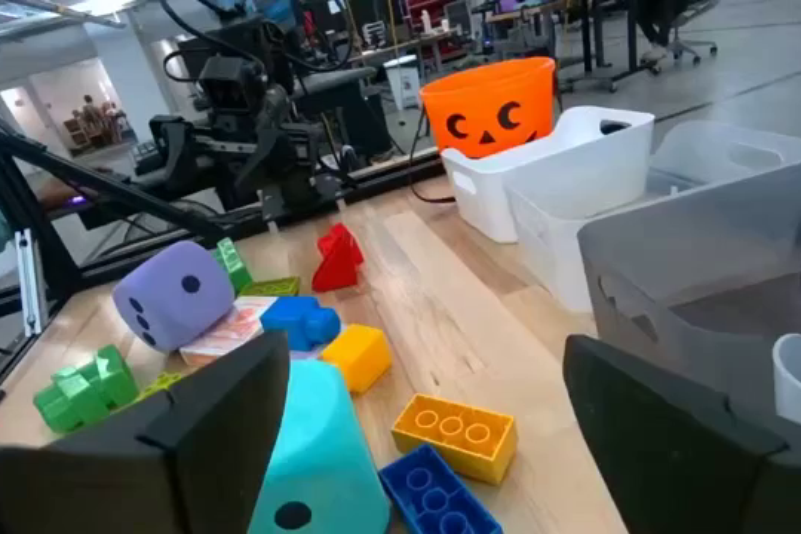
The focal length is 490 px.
toward the yellow brick @ <358, 350>, the camera-relative depth direction for the blue brick @ <436, 503>: farther
With respect to the fingertips, the blue brick @ <436, 503> shows up on the right side of the frame.
The blue brick @ <436, 503> is the target; the vertical direction the yellow brick @ <358, 350> needs to travel in the image is down.
